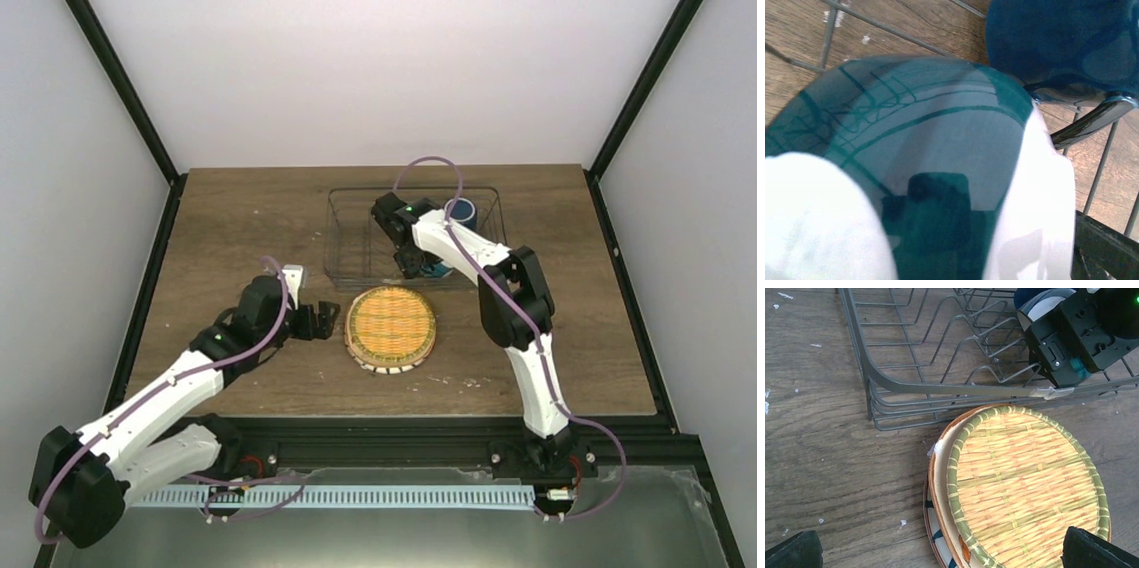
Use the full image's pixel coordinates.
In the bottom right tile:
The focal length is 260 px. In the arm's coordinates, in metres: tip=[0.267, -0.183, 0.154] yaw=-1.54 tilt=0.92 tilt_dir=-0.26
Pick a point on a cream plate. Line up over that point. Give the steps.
Cream plate: pixel (954, 545)
Spot straight below the gripper: (882, 560)
Error right in the picture: about 0.050 m
Error up in the picture: about 0.010 m
Picture right, in the arm's axes = (cos(yaw), sin(yaw)) = (cos(-1.54), sin(-1.54)) = (0.031, -1.000)
Picture up, in the arm's axes = (-sin(yaw), cos(yaw)) = (1.000, 0.031)
Move = error right * picture right + error up * picture up = 0.050 * (0.031, -1.000) + 0.010 * (1.000, 0.031) = (0.012, -0.050) m
Target = tip + move = (0.267, -0.183) + (0.012, -0.050) = (0.279, -0.233) m
Distance to move = sqrt(0.012^2 + (-0.050)^2) = 0.051 m
Lined up already (within 0.02 m)? 0.051 >= 0.02, so no
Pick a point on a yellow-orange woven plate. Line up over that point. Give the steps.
Yellow-orange woven plate: pixel (1024, 494)
Spot straight below the gripper: (882, 560)
Error right in the picture: about 0.129 m
Error up in the picture: about 0.059 m
Picture right, in the arm's axes = (cos(yaw), sin(yaw)) = (cos(-1.54), sin(-1.54)) = (0.031, -1.000)
Picture up, in the arm's axes = (-sin(yaw), cos(yaw)) = (1.000, 0.031)
Move = error right * picture right + error up * picture up = 0.129 * (0.031, -1.000) + 0.059 * (1.000, 0.031) = (0.063, -0.127) m
Target = tip + move = (0.267, -0.183) + (0.063, -0.127) = (0.330, -0.310) m
Distance to move = sqrt(0.063^2 + (-0.127)^2) = 0.142 m
Lined up already (within 0.02 m)? 0.142 >= 0.02, so no
